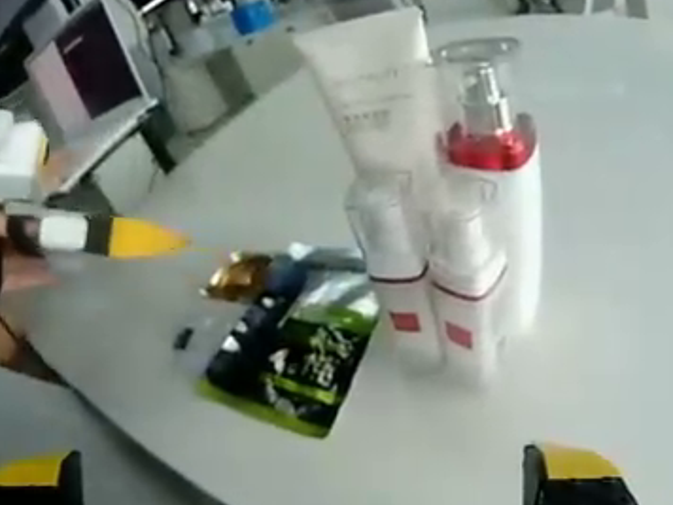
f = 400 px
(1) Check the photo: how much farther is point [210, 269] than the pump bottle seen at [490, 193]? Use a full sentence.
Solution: Subtracting the depth of the pump bottle seen at [490, 193] from that of point [210, 269] gives 256 mm.
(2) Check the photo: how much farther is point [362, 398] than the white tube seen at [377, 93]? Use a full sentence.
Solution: Subtracting the depth of the white tube seen at [377, 93] from that of point [362, 398] gives 62 mm.
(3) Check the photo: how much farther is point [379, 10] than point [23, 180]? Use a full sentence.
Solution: Subtracting the depth of point [23, 180] from that of point [379, 10] gives 1542 mm.
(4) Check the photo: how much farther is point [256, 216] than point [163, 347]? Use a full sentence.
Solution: Subtracting the depth of point [163, 347] from that of point [256, 216] gives 122 mm.
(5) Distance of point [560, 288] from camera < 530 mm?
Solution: Yes
